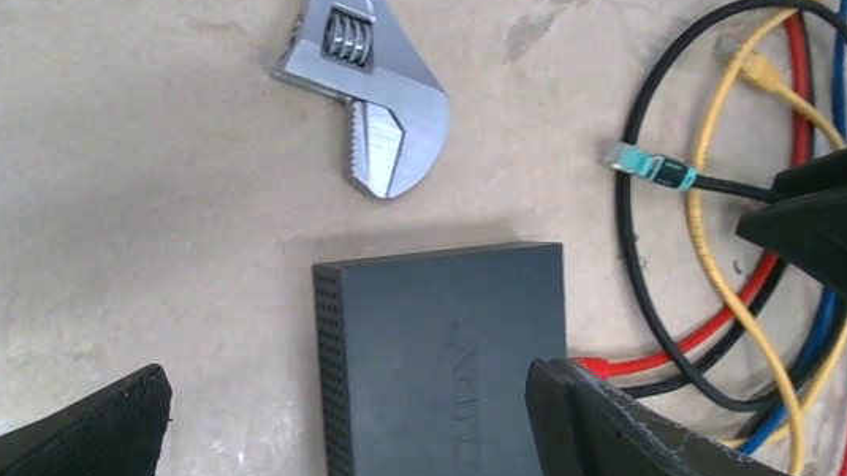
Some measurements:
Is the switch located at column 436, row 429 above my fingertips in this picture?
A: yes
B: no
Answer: B: no
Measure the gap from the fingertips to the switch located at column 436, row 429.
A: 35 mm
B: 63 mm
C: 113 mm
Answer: C: 113 mm
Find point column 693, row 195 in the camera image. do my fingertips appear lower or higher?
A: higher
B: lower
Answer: B: lower
